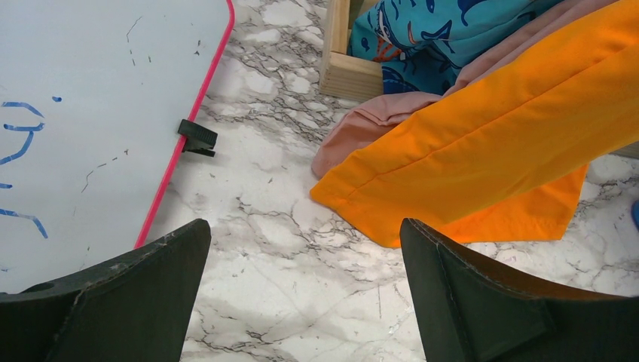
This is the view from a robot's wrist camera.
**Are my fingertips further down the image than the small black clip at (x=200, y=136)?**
yes

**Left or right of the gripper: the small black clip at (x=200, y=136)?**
left

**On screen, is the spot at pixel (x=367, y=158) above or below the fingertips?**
above

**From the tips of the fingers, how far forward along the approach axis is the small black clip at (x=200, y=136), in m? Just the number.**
0.126

